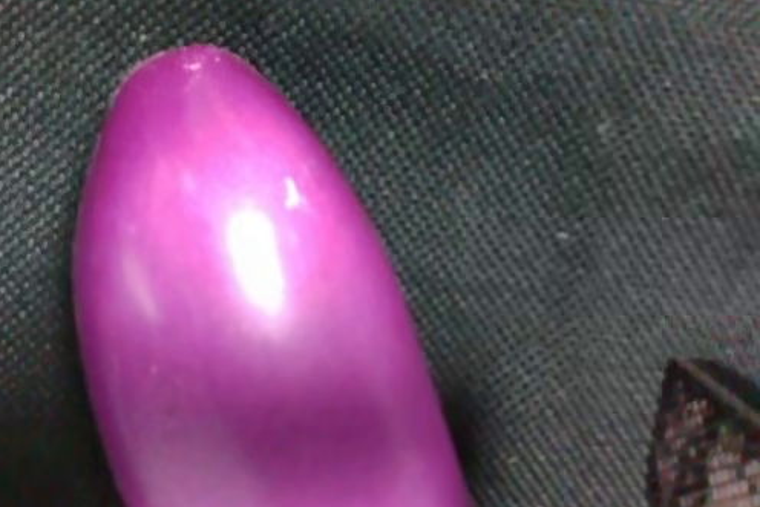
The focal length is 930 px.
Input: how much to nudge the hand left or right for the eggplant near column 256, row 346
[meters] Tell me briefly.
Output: Estimate: 0.004m to the left.
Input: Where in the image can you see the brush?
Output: There isn't a brush in this view.
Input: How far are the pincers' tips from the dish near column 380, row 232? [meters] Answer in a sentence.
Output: No dish in view, so I can't say.
